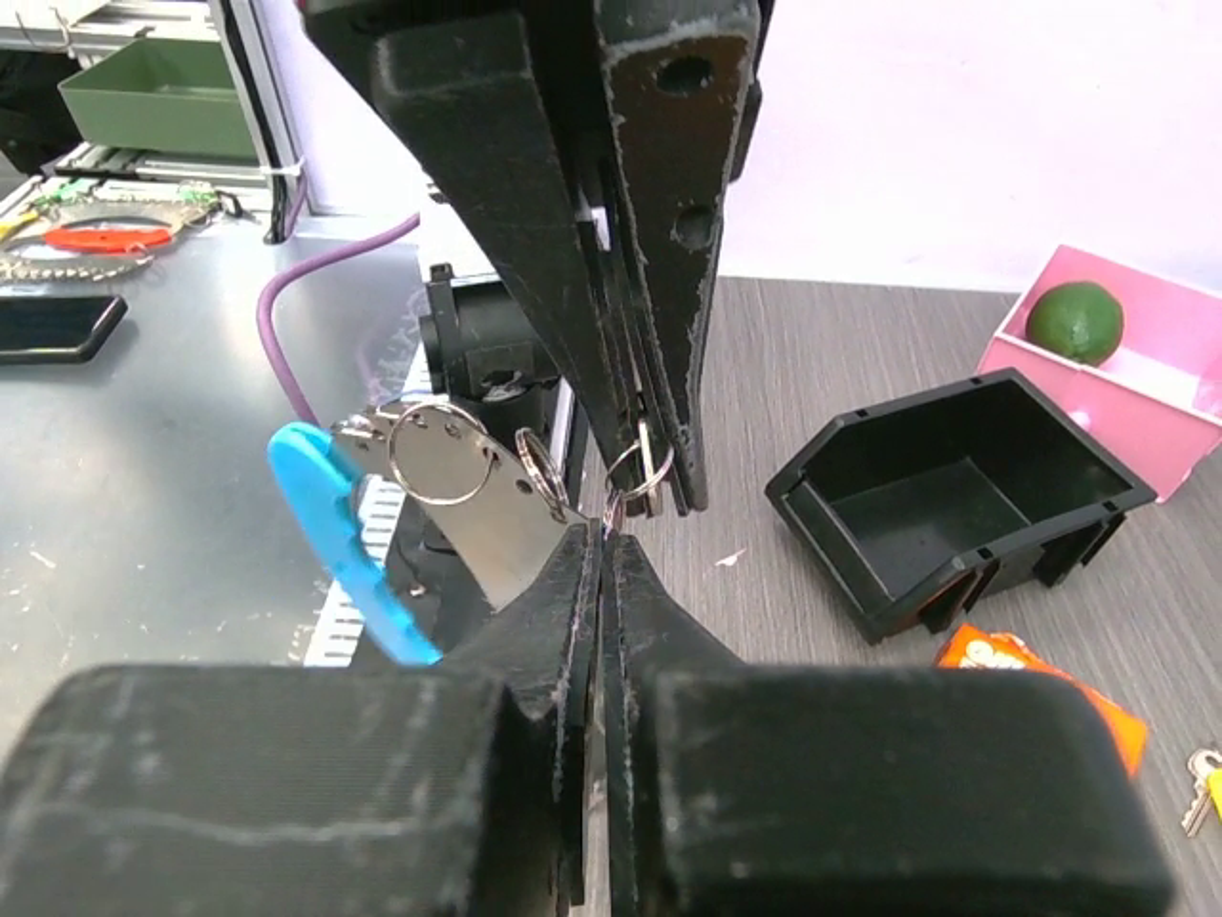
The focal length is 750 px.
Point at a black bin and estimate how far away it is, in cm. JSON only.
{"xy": [961, 491], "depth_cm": 51.3}
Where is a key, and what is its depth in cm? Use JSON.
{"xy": [1190, 822], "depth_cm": 37.0}
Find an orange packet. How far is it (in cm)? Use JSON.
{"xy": [974, 648], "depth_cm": 40.7}
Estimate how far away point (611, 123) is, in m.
0.11
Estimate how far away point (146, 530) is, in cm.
46.9
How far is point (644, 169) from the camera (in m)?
0.12
